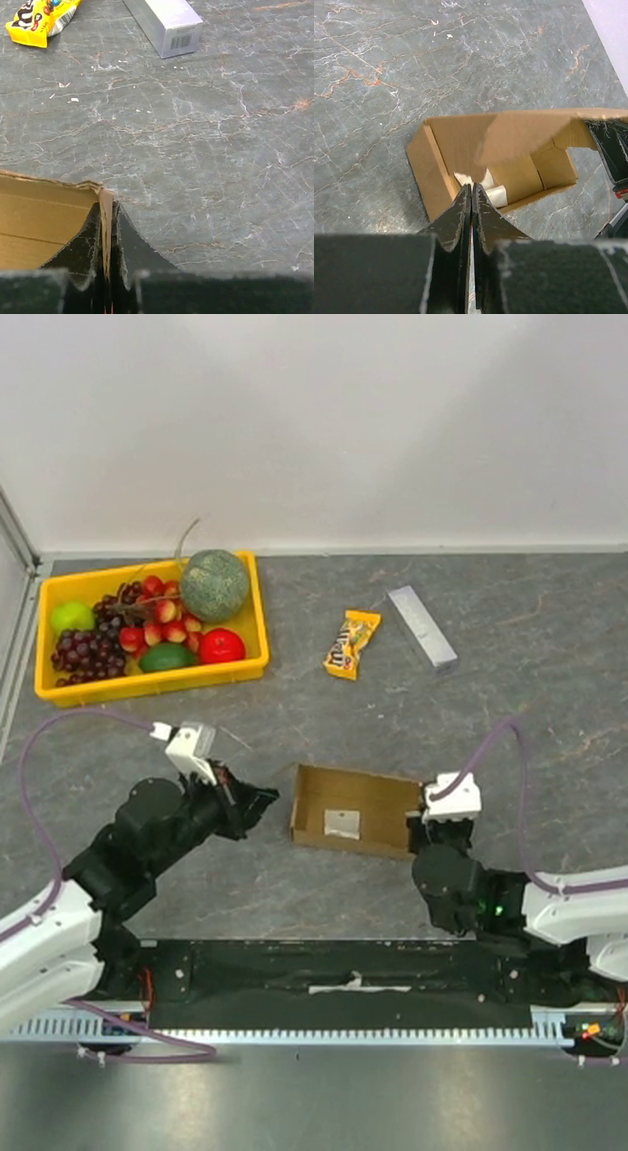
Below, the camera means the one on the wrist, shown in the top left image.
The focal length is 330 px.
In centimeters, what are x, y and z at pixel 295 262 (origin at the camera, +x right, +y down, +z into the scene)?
(10.3, 7.9, 25.6)

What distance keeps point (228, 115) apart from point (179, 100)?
51 millimetres

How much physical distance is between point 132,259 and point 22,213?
143 millimetres

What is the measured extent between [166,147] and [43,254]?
0.142 metres

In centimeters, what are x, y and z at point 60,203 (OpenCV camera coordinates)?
(-5.6, 2.7, 18.6)

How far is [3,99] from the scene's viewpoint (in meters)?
0.313

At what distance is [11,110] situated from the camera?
30.6 centimetres

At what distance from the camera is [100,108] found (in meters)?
0.321

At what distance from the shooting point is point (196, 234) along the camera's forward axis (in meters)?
0.258

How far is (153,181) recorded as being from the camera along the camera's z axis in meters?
0.280

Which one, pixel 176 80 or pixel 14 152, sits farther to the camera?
pixel 176 80

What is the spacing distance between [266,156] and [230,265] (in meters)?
0.111

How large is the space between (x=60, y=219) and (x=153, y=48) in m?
0.249

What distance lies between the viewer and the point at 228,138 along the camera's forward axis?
12.51 inches

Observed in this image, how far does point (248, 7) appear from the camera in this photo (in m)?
0.453

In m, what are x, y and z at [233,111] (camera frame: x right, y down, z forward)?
(0.074, -0.045, 0.340)

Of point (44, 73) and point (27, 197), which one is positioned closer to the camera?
point (27, 197)

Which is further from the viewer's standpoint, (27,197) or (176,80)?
(176,80)

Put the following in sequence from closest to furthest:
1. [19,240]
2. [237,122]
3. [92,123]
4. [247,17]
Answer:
[19,240], [92,123], [237,122], [247,17]

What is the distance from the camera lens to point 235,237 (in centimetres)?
26.0

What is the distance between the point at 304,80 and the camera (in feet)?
1.239

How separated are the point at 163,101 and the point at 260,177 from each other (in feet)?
0.385

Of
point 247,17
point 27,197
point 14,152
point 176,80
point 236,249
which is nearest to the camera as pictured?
point 27,197
